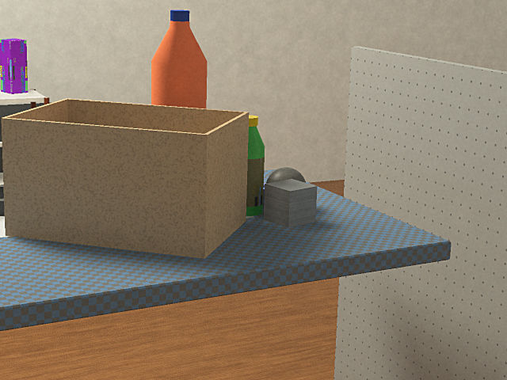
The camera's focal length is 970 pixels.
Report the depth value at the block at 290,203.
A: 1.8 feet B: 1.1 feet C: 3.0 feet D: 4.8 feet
D

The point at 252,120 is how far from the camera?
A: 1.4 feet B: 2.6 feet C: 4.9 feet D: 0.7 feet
C

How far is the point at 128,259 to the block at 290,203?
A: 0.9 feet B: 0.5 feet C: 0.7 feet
A

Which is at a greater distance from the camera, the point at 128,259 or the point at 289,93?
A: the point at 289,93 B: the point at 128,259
A

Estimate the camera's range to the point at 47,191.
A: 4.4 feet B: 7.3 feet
A

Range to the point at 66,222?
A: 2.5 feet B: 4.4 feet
B

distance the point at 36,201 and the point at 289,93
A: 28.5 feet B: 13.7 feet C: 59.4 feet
B

